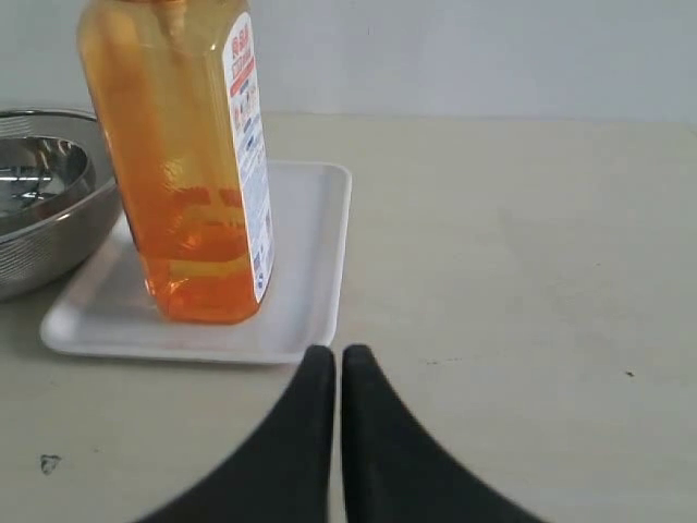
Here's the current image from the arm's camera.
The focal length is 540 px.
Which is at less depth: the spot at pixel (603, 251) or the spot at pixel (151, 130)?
The spot at pixel (151, 130).
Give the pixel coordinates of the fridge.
I can't see the fridge here.
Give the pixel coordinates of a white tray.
(309, 272)
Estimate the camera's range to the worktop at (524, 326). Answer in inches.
14.7 inches.
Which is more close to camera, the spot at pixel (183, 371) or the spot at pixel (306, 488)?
The spot at pixel (306, 488).
